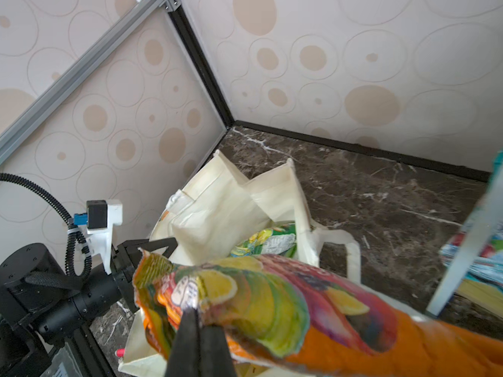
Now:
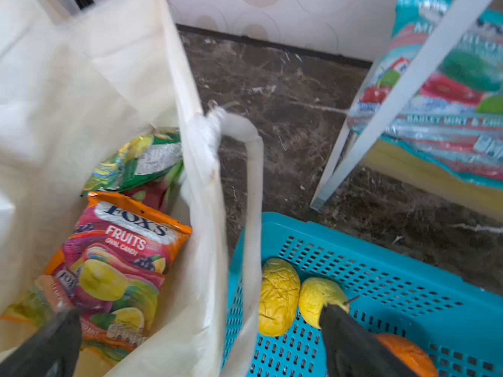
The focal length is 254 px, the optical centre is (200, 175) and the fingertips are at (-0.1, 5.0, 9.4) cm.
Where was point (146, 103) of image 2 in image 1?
[272, 210]
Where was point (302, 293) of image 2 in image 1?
out of view
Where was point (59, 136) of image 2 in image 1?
[216, 226]
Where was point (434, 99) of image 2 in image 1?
out of view
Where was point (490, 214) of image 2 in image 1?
out of view
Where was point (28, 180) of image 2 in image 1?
[197, 253]
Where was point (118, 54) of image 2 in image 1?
[264, 191]
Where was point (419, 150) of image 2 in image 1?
out of view
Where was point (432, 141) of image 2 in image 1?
out of view
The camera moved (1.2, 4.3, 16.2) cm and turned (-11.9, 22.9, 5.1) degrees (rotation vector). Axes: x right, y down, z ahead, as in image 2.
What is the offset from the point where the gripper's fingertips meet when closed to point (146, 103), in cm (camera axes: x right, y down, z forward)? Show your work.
In image 1: (272, 210)
Lens distortion: small, but non-square pixels can throw off triangulation
Depth: about 28.3 cm
Right of the camera: about -6.1 cm
Down from the camera: about -7.5 cm
Offset = (right, down, depth) - fingertips = (-6.1, -7.5, 28.3) - (-0.1, 5.0, 9.4) = (-6.0, -12.5, 18.9) cm
Is that point where the fingertips would close? no
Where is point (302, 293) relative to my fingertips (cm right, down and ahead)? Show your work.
In image 1: out of view, so can't triangulate
Depth: about 30.6 cm
Right of the camera: about 12.3 cm
Down from the camera: about 13.4 cm
Offset = (right, down, depth) - fingertips = (12.3, 13.4, 30.6) - (-0.1, 5.0, 9.4) = (12.4, 8.4, 21.2) cm
Is that point where the fingertips would close? no
